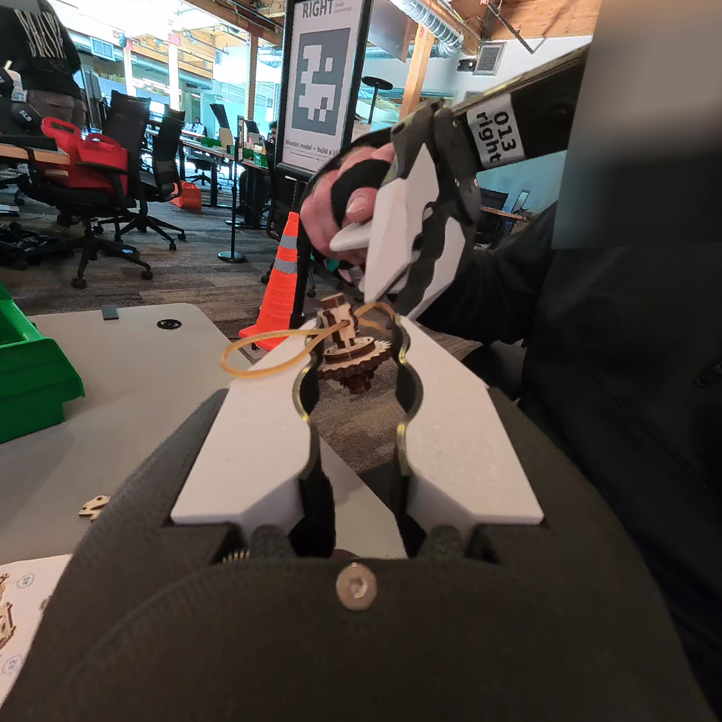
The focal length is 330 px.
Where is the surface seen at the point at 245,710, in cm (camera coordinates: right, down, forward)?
(-1.3, 4.0, 4.0)

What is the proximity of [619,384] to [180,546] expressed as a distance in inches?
12.35

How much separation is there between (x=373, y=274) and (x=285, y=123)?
74.3 cm

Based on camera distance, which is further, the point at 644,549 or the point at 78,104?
the point at 78,104

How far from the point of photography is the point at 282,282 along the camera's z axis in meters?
1.717

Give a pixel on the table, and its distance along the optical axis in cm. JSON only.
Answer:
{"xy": [133, 378], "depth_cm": 40.6}

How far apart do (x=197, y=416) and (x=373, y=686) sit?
0.066 metres

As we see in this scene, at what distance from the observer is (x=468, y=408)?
87 millimetres

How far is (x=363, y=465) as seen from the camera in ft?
4.185

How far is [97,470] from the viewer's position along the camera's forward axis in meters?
0.298

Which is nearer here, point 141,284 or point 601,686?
point 601,686

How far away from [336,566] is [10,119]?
71.17 inches

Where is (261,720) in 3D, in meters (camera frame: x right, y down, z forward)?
(-0.011, 0.041, 0.039)

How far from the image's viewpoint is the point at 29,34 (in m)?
1.133

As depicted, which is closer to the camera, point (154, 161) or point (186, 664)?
point (186, 664)

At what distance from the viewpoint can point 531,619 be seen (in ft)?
0.153

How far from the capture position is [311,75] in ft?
2.019

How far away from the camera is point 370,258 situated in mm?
151
